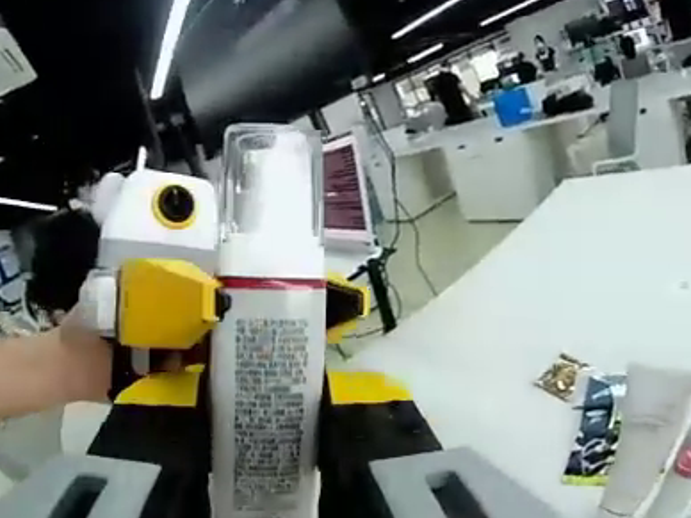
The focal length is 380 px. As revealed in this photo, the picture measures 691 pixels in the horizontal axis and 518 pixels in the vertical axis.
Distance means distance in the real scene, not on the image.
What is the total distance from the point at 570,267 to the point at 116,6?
3071 mm

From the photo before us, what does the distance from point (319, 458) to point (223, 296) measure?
0.052 metres

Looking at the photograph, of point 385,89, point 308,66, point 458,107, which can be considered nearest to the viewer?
point 308,66

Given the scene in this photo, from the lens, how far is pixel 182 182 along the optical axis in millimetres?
199

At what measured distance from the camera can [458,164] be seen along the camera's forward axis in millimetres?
2951

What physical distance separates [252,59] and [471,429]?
0.747 meters

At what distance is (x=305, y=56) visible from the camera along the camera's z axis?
57.6 cm

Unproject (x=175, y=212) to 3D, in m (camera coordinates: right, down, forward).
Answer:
(-0.094, -0.025, 0.193)

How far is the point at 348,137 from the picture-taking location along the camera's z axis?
0.702 metres

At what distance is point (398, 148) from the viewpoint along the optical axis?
12.121 ft

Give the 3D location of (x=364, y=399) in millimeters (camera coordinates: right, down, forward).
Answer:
(6, 37, 95)

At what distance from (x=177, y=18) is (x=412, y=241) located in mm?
2740

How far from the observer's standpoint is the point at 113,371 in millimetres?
188

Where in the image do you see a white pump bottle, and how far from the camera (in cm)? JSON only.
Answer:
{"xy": [268, 380], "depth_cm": 9.0}

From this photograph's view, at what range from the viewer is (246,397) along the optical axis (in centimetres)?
8.9

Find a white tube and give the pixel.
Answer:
(645, 442)

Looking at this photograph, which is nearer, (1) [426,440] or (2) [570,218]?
(1) [426,440]

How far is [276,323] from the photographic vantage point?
0.300 ft

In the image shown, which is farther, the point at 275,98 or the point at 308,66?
the point at 275,98
